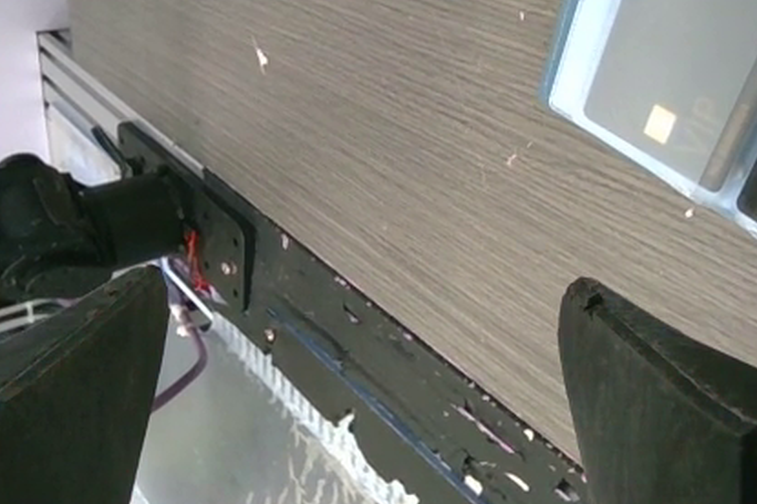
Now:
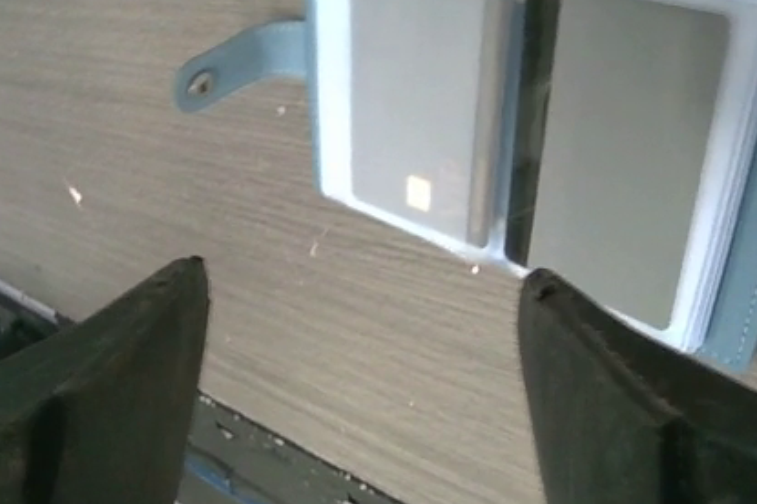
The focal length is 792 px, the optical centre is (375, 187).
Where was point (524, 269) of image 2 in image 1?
[750, 224]
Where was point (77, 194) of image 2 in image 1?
[263, 57]
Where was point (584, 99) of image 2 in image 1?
out of view
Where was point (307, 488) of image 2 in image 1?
[423, 386]
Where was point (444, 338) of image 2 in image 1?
[628, 274]
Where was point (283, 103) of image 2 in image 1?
[526, 8]
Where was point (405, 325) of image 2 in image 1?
[589, 253]
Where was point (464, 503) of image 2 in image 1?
hidden
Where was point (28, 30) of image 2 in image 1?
out of view
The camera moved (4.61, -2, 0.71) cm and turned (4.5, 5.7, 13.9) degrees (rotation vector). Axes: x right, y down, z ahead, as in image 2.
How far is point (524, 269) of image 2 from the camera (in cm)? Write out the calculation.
In image 1: (750, 224)
Lens distortion: small
Corrected for the turn = (750, 224) rotated by (-4.5, -5.7, -13.9) degrees = (664, 205)
Parallax in x = 664 - 524 = 140 px
Pixels from centre = 664 - 375 = 289 px
Depth = (focal length · move right - pixels from centre · move ahead) / parallax = (792 · 4.61 - 289 · 0.71) / 140 = (3651.12 - 205.19) / 140 = 3445.93 / 140 = 24.6 cm
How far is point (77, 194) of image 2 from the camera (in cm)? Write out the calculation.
In image 1: (263, 57)
Lens distortion: small
Corrected for the turn = (263, 57) rotated by (-4.5, -5.7, -13.9) degrees = (162, 158)
Parallax in x = 162 - 77 = 85 px
Pixels from centre = 162 - 375 = -213 px
Depth = (focal length · move right - pixels from centre · move ahead) / parallax = (792 · 4.61 - (-213) · 0.71) / 85 = (3651.12 - (-151.23)) / 85 = 3802.35 / 85 = 44.7 cm
